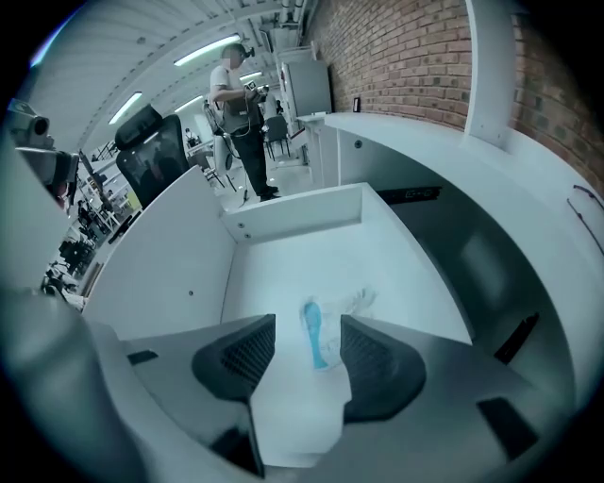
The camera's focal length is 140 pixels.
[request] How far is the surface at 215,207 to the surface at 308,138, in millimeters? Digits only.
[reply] 1435
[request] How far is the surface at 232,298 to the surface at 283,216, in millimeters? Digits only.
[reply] 181
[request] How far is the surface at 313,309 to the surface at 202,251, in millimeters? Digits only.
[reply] 195
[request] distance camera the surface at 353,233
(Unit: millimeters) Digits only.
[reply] 279
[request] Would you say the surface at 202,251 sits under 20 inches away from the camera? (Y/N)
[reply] Y
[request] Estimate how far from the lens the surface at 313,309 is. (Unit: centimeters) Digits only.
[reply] 19.5
